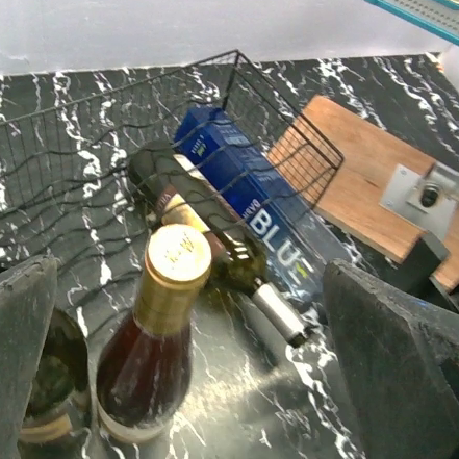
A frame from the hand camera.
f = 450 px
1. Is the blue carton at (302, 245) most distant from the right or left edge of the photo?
left
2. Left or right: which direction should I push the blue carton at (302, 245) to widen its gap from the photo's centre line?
right
